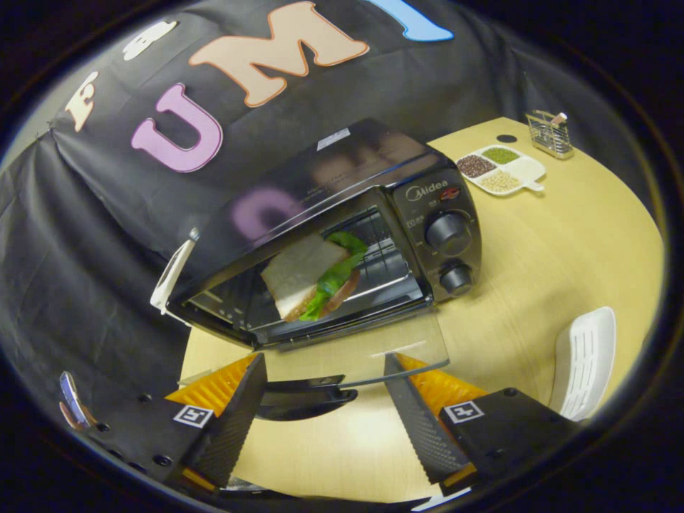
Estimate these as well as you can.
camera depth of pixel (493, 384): 16.5 centimetres
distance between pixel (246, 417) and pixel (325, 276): 16.6 centimetres
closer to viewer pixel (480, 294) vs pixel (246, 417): pixel (246, 417)
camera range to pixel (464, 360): 20.4 centimetres
